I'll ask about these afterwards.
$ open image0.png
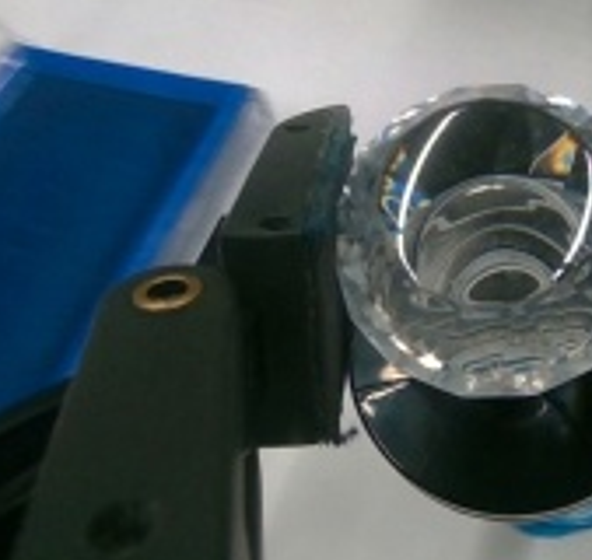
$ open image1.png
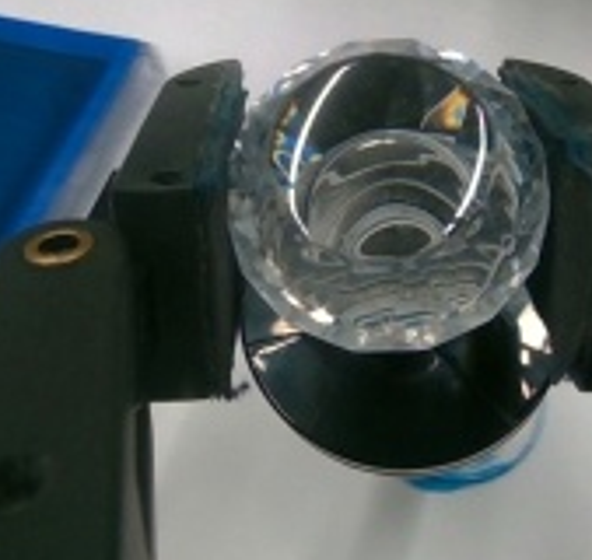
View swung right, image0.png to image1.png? yes
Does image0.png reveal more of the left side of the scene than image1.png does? yes
